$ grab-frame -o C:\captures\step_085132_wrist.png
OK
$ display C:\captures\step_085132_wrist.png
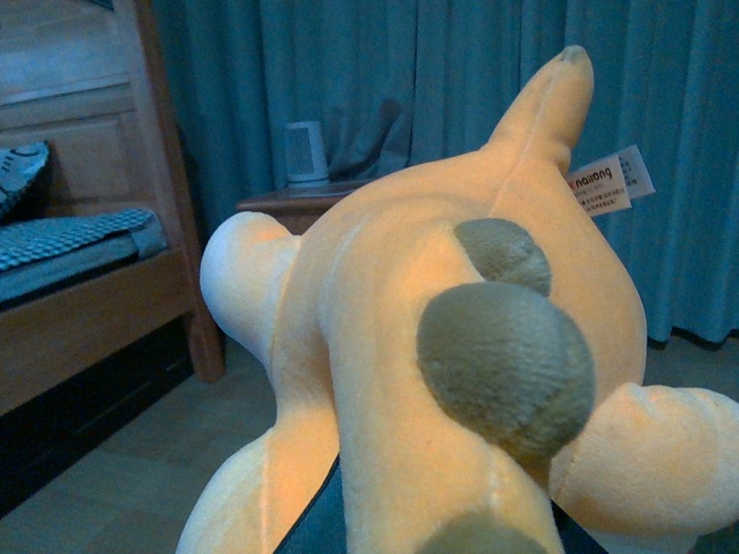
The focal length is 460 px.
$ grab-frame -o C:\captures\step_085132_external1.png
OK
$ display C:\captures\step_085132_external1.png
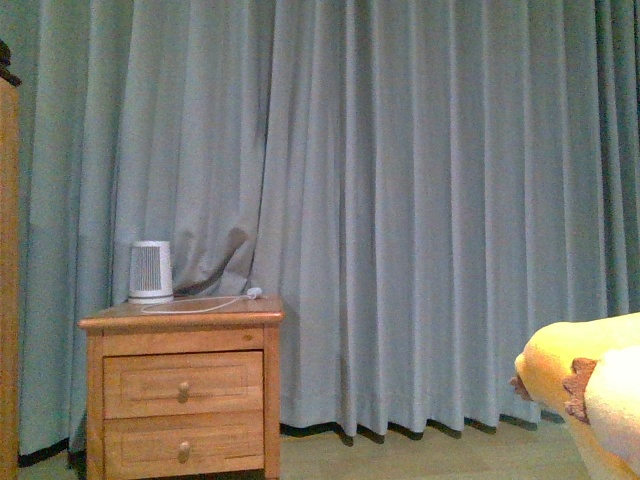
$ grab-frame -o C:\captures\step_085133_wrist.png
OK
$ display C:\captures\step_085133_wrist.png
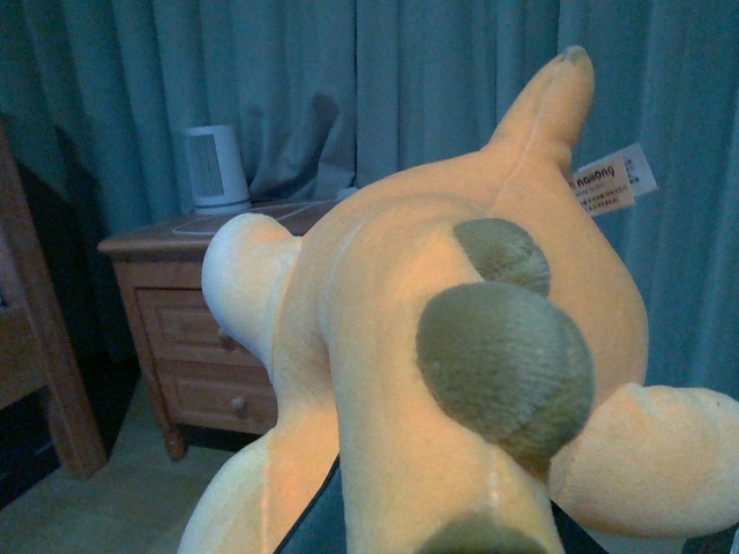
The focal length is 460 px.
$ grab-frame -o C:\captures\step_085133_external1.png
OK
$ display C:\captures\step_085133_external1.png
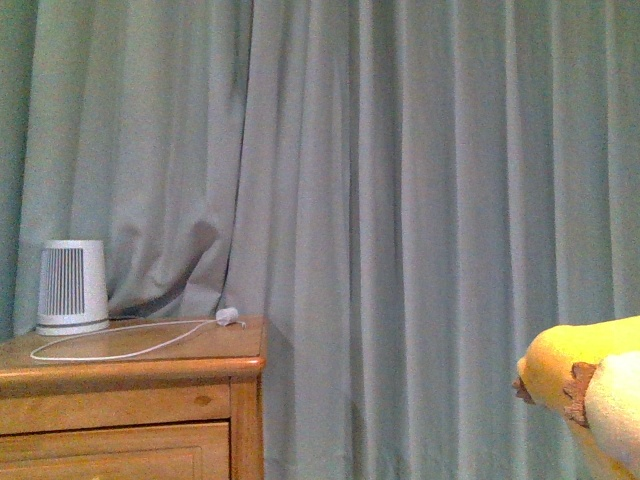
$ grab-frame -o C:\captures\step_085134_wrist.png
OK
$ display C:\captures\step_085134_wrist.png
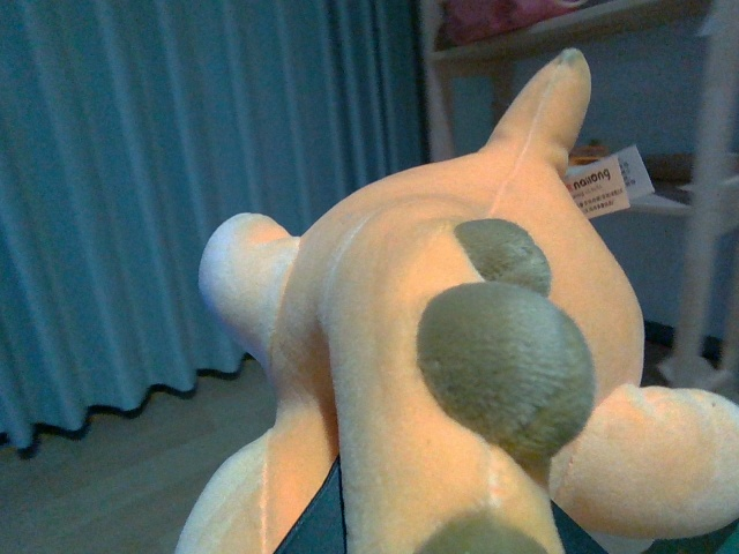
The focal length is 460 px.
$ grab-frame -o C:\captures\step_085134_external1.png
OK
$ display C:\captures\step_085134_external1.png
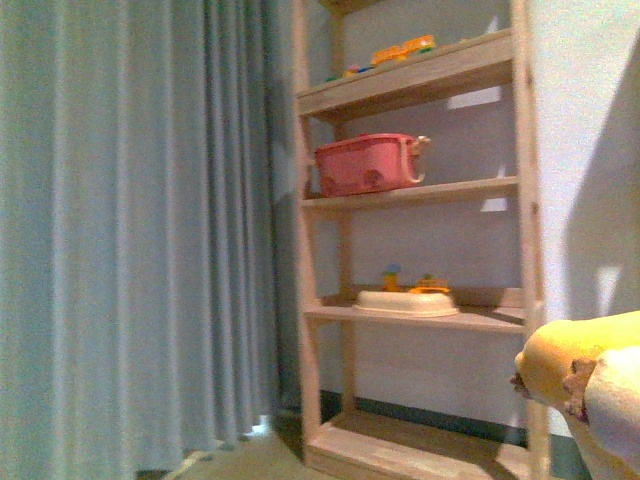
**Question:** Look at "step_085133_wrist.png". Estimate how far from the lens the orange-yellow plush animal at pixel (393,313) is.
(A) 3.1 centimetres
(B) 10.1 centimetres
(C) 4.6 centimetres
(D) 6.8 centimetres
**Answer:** (D)

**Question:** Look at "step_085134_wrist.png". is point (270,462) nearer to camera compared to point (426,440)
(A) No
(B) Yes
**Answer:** (A)

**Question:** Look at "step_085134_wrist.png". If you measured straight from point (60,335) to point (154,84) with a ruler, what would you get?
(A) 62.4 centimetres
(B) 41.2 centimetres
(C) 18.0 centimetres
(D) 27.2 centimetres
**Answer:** (A)

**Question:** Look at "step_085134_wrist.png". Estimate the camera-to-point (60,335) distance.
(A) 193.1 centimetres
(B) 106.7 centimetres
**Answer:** (B)

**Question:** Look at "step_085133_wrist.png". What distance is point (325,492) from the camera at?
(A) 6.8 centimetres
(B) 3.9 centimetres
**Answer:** (A)

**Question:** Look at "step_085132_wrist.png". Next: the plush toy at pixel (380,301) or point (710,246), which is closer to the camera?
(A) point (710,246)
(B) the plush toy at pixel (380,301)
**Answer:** (B)

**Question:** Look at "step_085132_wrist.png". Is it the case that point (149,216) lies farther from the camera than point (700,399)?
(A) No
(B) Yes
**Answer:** (B)

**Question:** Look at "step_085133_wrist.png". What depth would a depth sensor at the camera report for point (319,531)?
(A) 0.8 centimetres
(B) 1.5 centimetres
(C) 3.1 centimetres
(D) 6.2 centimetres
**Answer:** (D)

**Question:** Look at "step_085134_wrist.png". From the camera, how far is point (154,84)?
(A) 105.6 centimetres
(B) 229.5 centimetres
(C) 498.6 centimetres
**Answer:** (A)

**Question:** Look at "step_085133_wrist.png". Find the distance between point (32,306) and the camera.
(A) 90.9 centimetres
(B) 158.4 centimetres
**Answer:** (A)

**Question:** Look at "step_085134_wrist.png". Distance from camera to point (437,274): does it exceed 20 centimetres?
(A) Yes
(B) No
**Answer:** (B)

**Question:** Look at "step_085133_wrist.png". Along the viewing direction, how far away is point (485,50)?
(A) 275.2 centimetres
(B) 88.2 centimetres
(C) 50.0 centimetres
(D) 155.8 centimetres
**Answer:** (B)

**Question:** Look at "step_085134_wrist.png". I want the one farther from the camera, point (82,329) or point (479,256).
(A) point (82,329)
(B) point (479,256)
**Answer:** (A)

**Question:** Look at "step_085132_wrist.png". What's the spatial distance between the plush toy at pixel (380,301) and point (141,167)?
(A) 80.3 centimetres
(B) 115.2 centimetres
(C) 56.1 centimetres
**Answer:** (B)

